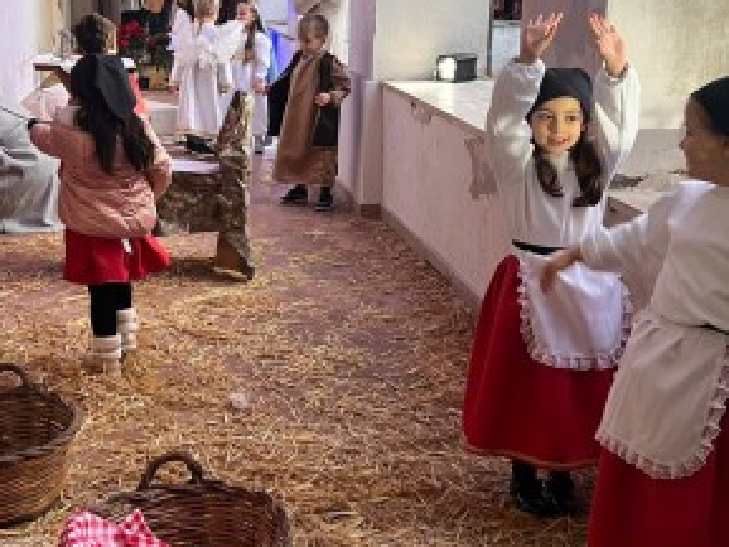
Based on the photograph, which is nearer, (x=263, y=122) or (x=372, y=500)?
(x=372, y=500)

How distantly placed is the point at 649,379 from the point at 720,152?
0.60m

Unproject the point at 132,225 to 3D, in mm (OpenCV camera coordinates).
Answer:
(-1018, -210, 4864)

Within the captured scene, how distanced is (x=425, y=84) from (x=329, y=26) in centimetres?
89

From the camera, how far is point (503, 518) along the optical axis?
3834mm

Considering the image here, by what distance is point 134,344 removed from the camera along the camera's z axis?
17.6 ft

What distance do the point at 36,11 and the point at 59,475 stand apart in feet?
34.4

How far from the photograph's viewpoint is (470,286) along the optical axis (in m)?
6.15

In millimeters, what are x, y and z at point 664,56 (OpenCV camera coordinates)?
(1082, -786, 4082)

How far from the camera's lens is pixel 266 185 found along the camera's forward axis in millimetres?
9540

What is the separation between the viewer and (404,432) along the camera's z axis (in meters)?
4.51

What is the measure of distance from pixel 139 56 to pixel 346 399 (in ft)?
42.9

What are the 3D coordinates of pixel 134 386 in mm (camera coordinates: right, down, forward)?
(-1016, 501, 4937)

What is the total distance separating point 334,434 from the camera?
447 centimetres

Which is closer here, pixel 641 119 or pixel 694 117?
pixel 694 117

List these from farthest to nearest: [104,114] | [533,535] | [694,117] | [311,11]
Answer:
[311,11], [104,114], [533,535], [694,117]

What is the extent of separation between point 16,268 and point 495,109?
13.7 feet

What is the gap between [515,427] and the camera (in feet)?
12.2

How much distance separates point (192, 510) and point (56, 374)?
197 cm

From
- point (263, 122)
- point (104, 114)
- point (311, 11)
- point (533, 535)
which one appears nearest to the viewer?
point (533, 535)

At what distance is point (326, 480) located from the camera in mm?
4060

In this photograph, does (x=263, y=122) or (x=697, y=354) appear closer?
(x=697, y=354)

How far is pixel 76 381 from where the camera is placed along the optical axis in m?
4.99
